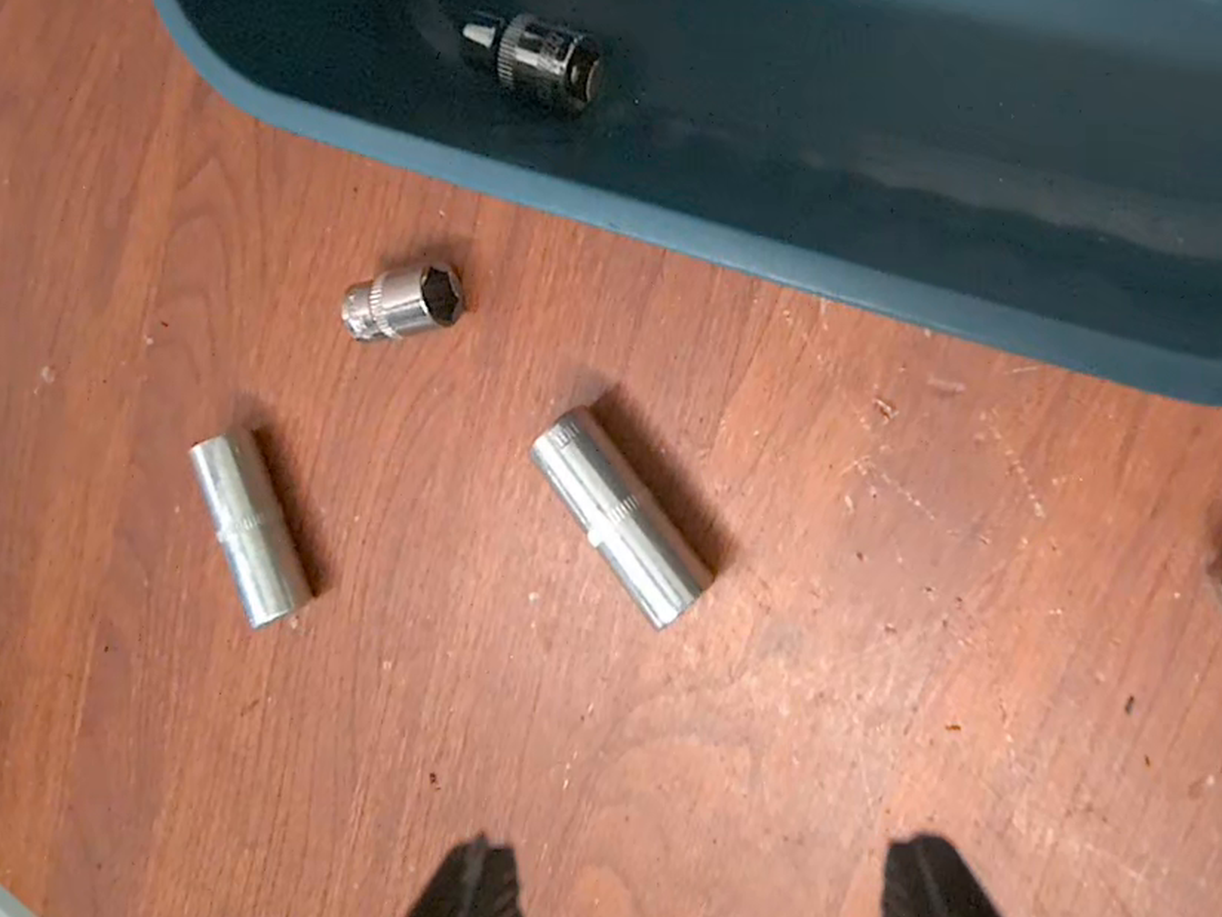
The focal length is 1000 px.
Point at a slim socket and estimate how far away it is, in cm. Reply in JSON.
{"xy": [235, 477], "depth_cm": 25.9}
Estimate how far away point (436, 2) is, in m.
0.231
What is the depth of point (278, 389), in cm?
26.6
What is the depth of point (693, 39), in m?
0.208
